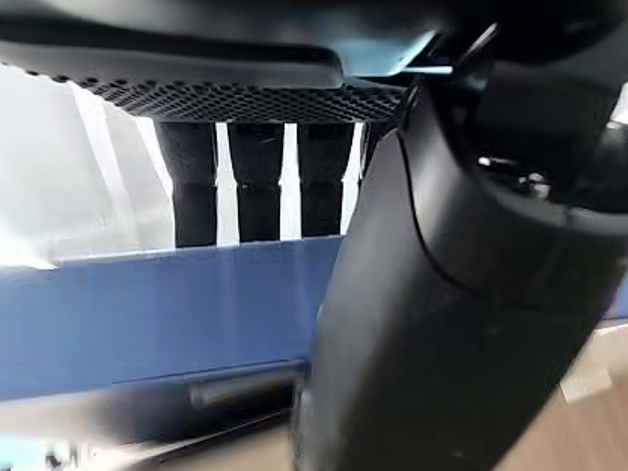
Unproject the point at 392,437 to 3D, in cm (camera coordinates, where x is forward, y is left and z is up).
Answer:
(8.1, -1.3, -3.4)

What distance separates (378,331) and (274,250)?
44 mm

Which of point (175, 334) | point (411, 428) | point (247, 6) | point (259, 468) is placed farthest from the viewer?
point (259, 468)

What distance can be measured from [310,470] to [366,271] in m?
0.054

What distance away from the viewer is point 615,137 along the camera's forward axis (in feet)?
0.205

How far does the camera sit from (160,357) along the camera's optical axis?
10.0 cm

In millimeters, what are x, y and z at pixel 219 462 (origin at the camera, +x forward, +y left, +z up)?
(141, 29, -68)

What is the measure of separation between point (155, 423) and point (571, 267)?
0.118 m

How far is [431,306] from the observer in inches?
2.42

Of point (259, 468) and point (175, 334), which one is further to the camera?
point (259, 468)

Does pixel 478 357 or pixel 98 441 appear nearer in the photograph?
pixel 478 357

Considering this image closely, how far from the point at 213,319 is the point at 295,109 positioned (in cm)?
5.0

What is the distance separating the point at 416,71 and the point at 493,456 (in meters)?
0.066

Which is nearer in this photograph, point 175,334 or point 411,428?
point 411,428

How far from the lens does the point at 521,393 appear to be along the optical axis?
71mm

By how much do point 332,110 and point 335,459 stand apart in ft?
0.218

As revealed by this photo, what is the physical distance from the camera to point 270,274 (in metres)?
0.104

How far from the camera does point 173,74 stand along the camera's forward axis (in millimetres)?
62

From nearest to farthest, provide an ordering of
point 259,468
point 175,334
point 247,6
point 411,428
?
point 247,6 < point 411,428 < point 175,334 < point 259,468

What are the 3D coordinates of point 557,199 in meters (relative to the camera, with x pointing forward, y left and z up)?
(0.060, -0.032, 0.005)

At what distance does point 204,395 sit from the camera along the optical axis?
10.8 centimetres

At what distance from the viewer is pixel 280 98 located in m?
0.080

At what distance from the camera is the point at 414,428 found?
7.8 centimetres
